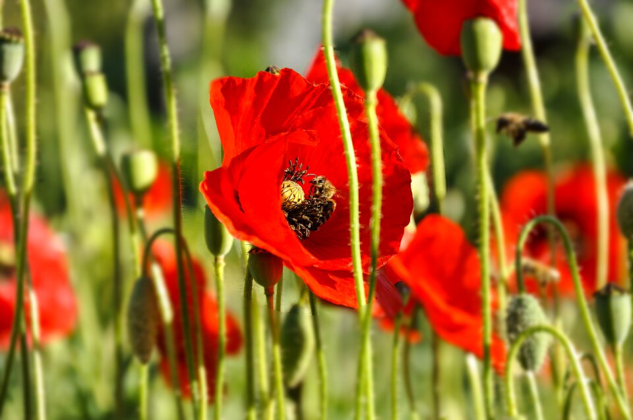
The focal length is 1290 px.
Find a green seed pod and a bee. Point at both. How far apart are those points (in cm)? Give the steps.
Green seed pod: pixel (297, 345), depth ~ 31.7 cm
Bee: pixel (519, 126), depth ~ 31.6 cm
Offset in the image plane ~ 7.7 cm
Depth offset = 31.7 - 31.6 = 0.1 cm
Total distance = sqrt(offset in the image plane**2 + depth offset**2) = sqrt(7.7**2 + 0.1**2) = 7.7 cm
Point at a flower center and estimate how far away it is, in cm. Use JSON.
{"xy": [303, 205], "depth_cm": 29.1}
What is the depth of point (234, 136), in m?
0.258
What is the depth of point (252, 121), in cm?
26.3
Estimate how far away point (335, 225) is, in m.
0.284
